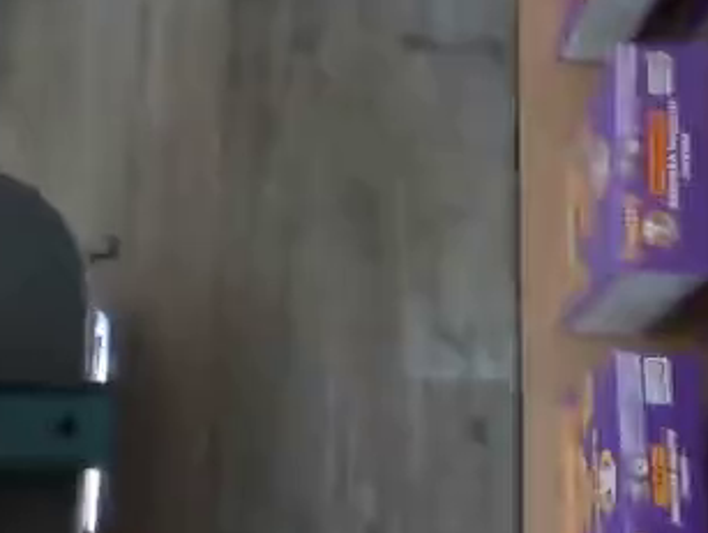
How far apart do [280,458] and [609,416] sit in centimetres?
31.2

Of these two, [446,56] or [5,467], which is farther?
[446,56]

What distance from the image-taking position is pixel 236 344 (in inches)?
41.00

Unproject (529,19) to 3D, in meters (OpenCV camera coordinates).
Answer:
(0.132, -0.185, 1.039)

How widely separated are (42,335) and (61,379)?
0.025 meters

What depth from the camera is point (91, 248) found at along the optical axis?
1056 millimetres

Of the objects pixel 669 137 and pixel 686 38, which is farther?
pixel 686 38

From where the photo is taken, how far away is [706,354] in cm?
94.2

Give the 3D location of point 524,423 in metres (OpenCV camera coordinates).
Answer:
(0.118, 0.108, 0.962)

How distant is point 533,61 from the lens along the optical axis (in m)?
1.030

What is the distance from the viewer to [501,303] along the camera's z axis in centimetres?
105.4

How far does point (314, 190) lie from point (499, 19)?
206 mm

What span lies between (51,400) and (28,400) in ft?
0.036

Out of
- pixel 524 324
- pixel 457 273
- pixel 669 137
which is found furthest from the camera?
pixel 457 273

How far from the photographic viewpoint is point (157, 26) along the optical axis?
43.35 inches

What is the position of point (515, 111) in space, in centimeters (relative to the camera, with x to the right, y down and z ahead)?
(12.6, -12.1, 108.2)

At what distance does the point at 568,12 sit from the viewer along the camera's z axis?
991 millimetres

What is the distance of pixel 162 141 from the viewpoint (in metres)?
1.078

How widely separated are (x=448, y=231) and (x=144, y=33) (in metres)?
0.289

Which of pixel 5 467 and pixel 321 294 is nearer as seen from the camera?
pixel 5 467

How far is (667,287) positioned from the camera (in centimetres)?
81.5

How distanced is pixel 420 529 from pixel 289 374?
148mm

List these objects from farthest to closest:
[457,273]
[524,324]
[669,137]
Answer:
[457,273]
[524,324]
[669,137]
